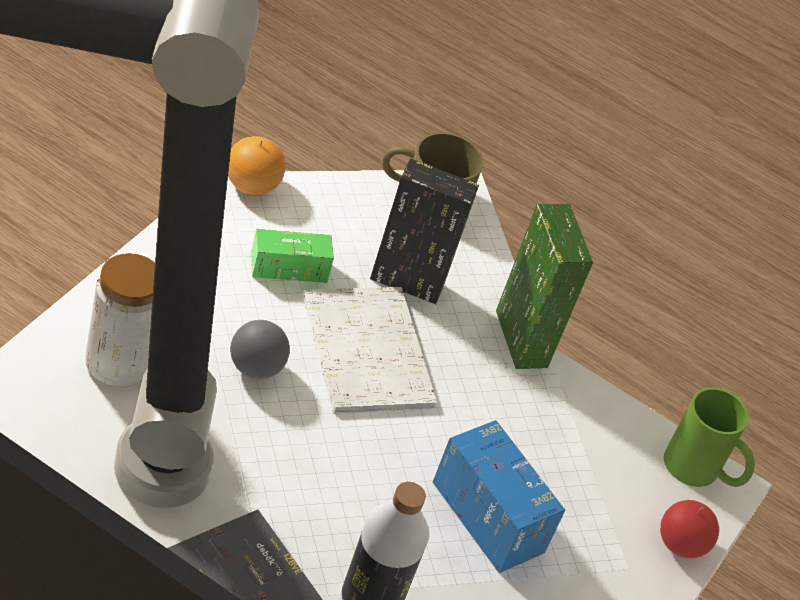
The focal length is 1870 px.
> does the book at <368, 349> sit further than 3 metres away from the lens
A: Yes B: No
B
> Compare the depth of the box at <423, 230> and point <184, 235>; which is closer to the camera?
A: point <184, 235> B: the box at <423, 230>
A
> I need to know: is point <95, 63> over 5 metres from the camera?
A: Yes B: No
B
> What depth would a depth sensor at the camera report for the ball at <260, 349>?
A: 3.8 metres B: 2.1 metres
B
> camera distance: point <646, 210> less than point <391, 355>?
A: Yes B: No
B
